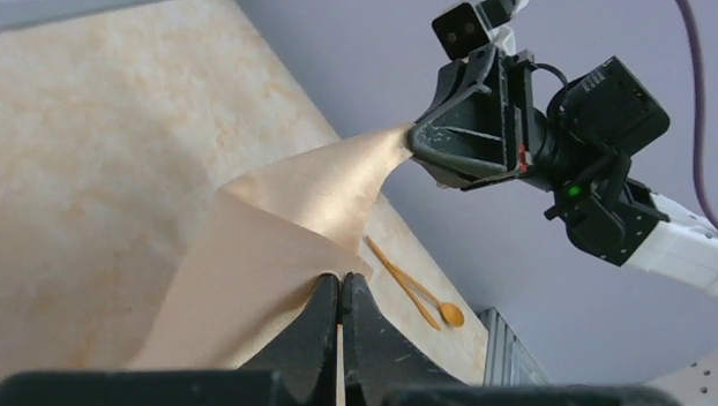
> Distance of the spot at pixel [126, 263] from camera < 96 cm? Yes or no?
Yes
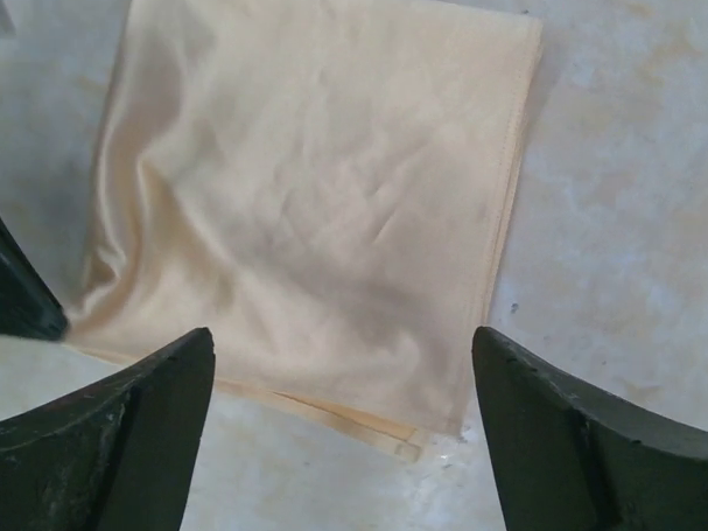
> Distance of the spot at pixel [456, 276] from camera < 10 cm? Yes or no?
No
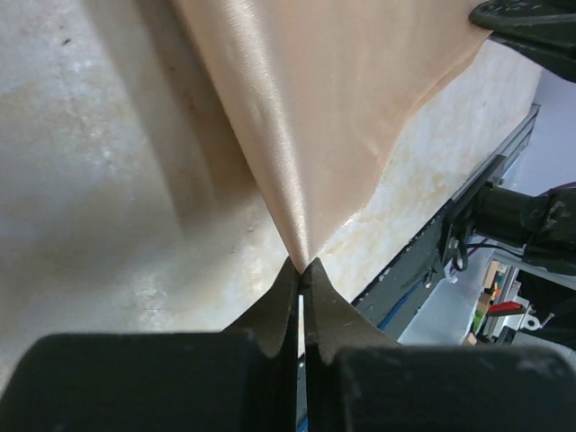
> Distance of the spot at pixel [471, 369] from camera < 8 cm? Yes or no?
Yes
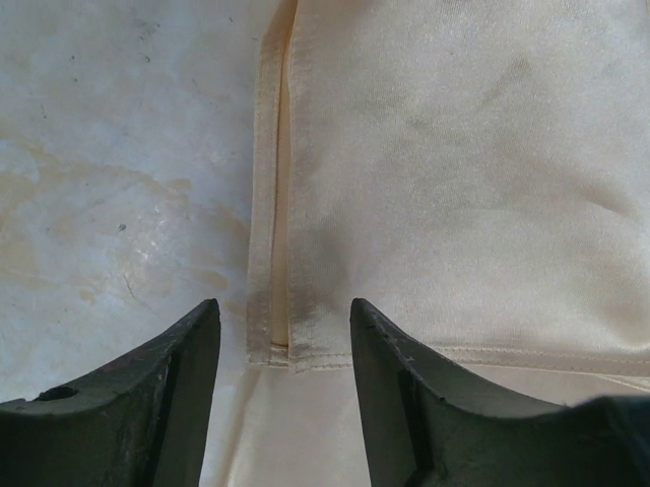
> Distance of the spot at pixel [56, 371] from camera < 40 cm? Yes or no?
Yes
